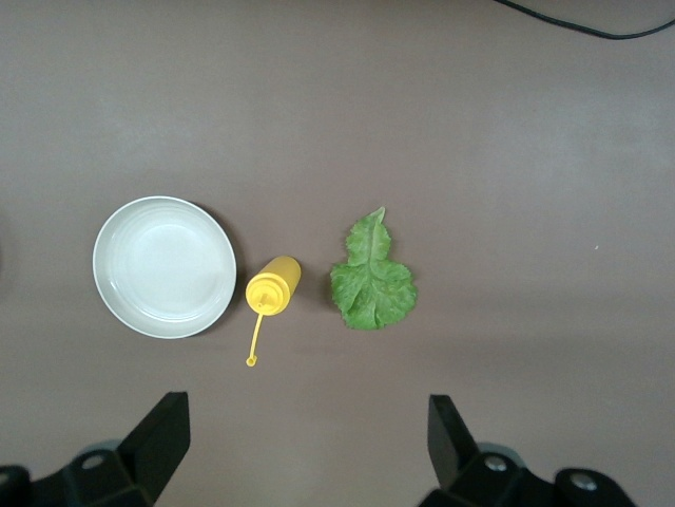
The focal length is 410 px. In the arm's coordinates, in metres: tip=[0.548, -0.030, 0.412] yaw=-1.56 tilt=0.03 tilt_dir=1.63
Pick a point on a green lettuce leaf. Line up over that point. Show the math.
Green lettuce leaf: pixel (373, 280)
Going straight down, the gripper lands at: (338, 263)
Error right in the picture ≈ 0.050 m
Error up in the picture ≈ -0.023 m
Picture right, in the arm's axes = (cos(yaw), sin(yaw)) = (cos(-1.56), sin(-1.56)) = (0.011, -1.000)
Picture up, in the arm's axes = (-sin(yaw), cos(yaw)) = (1.000, 0.011)
Move = error right × picture right + error up × picture up = 0.050 × (0.011, -1.000) + (-0.023) × (1.000, 0.011) = (-0.022, -0.050) m
New position = tip + move = (0.548, -0.030) + (-0.022, -0.050) = (0.526, -0.080) m
Length of the move = √((-0.022)² + (-0.050)²) = 0.055 m
Lined up already (within 0.02 m)? 0.055 ≥ 0.02, so no
